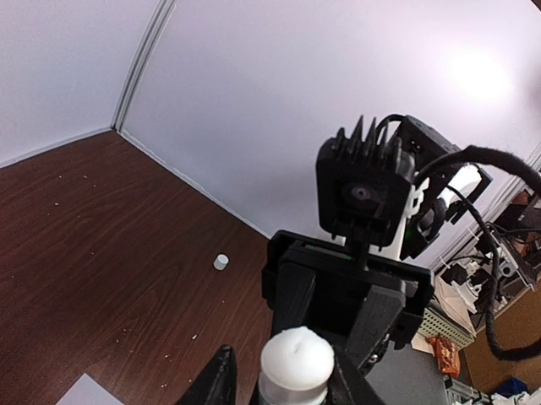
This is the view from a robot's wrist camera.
The distance from the camera to point <199, 170> is 77.1 centimetres.
Of the two, point <198, 345> and point <212, 291>, the one nearest the camera is point <198, 345>.
Point <482, 363> sits 191.4 centimetres from the camera.
Of point <161, 46> and point <103, 67>, the one sitting further away is point <161, 46>.
Along the camera's viewing axis, point <371, 68> is 57.0 centimetres out.
